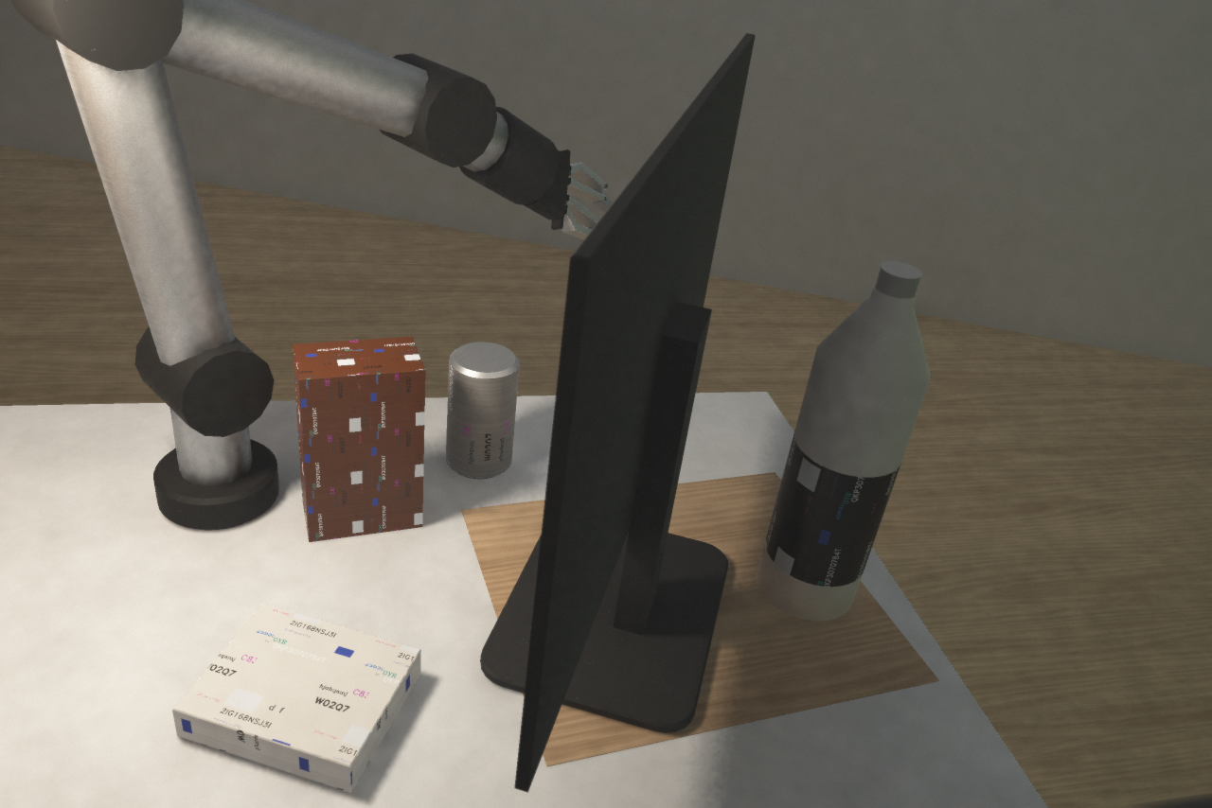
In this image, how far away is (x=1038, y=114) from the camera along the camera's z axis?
116.24 inches

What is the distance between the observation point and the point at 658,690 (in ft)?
2.367

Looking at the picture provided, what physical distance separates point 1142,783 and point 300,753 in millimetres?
1666

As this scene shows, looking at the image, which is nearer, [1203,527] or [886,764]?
[886,764]

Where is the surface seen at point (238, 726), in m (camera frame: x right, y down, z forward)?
(-0.244, 0.214, 0.631)

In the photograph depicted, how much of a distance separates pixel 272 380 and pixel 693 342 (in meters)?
0.381

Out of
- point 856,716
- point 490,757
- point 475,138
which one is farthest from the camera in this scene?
point 475,138

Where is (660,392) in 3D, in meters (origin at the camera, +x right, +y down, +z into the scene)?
(0.037, -0.008, 0.651)

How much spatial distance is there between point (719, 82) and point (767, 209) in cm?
271.3

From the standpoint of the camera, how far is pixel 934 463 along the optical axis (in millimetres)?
2541

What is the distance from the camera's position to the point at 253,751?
635 millimetres

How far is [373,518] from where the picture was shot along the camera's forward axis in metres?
0.839

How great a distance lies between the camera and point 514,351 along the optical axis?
2.786 m

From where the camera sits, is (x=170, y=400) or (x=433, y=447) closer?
(x=170, y=400)

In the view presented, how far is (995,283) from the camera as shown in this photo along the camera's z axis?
324.7 cm

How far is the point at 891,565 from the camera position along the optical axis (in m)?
2.157

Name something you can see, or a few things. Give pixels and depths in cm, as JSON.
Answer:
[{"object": "box", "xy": [360, 435], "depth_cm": 78.8}, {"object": "monitor", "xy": [627, 454], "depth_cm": 60.9}]

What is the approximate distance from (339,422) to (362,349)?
0.211ft
